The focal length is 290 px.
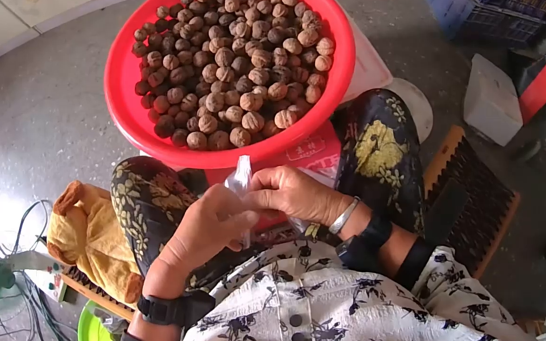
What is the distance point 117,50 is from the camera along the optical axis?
51.5 centimetres

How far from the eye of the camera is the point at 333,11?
50.0 centimetres

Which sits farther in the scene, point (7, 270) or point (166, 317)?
point (7, 270)

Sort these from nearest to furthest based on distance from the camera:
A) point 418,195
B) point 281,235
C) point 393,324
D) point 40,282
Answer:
point 393,324, point 418,195, point 281,235, point 40,282

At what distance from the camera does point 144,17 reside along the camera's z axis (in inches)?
21.79

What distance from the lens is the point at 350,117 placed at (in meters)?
0.493

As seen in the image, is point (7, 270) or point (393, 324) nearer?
point (393, 324)

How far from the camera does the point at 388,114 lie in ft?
1.481

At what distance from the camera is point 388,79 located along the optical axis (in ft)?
2.027

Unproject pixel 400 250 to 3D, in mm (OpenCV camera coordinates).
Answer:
(173, 107, 356)

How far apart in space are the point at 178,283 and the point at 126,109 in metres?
0.348

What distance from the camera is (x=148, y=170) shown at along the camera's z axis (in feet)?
1.538

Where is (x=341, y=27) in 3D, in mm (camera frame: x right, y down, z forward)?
(133, -266, 492)

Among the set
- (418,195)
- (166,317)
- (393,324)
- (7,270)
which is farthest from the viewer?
(7,270)

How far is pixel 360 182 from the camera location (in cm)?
45.2

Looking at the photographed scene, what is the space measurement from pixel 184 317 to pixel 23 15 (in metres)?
1.940

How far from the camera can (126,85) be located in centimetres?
52.5

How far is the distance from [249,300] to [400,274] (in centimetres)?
30.0

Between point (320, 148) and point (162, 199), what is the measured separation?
320 millimetres

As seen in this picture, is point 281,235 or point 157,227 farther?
point 281,235

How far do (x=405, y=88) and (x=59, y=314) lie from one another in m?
1.529

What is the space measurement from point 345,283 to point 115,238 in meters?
0.469

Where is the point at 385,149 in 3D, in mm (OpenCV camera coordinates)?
(181, -33, 443)
